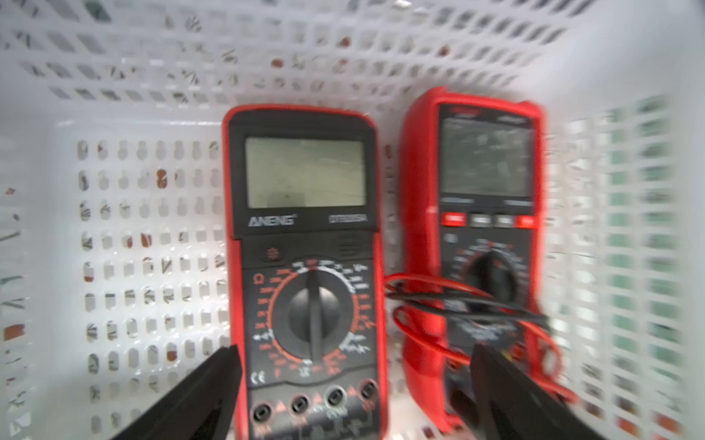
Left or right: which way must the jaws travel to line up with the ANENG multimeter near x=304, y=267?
left
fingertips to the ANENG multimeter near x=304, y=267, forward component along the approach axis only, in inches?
1.7
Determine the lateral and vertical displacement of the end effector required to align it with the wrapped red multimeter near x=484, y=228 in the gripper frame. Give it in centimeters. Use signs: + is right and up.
7.1, 2.4
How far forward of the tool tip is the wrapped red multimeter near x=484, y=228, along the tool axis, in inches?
2.2
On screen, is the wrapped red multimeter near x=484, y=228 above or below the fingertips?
above
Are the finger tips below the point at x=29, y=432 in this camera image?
no
